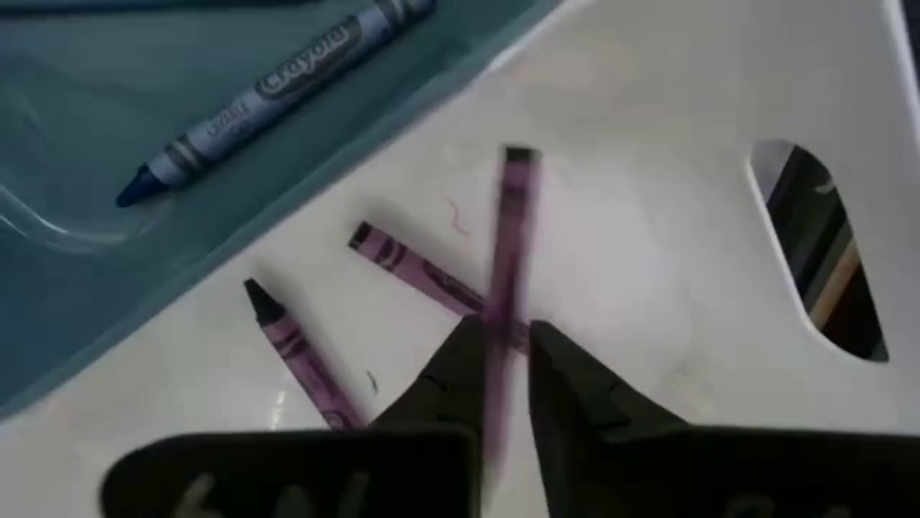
(1) Sideways move to line up with the white tray at (676, 246), please. Tell me briefly.
Solution: 2.1 in to the right, more or less.
(2) vertical distance from gripper axis to the blue crayon at (266, 94) (gripper frame)? Answer in a sentence.
Solution: The blue crayon at (266, 94) is 2.1 in up.
(3) Teleop check — nudging the hand 0.9 in forward, would it still be short of the white tray at (676, 246)? Yes or no?
Solution: Yes.
(4) Lateral offset, tool tip to the blue crayon at (266, 94)? Tell me briefly.
Solution: About 2.2 in to the left.
(5) How far ahead along the tool axis is the blue crayon at (266, 94) from the TCP? Tell me briefly.
Solution: Approx. 0.6 in.
